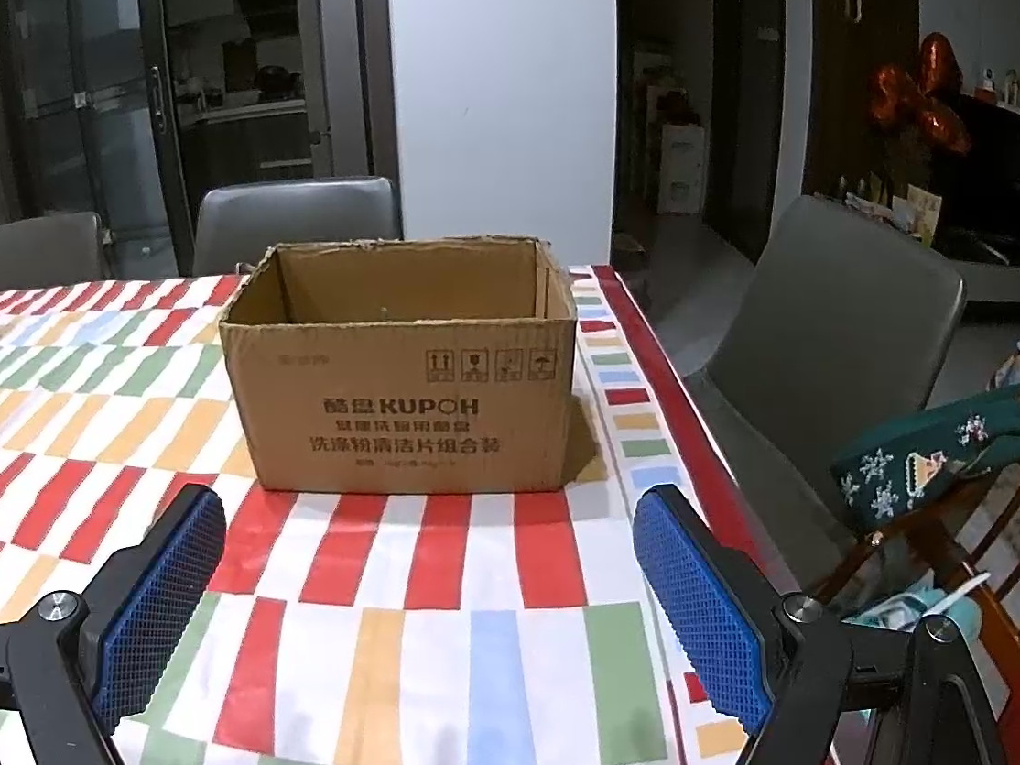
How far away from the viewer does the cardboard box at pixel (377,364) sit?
Approx. 35.3 cm
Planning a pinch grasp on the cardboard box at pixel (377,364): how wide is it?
Approx. 22.6 cm
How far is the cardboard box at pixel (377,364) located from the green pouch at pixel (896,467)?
Approx. 54.5 cm
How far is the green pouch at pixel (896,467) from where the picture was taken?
Approx. 43.1 cm
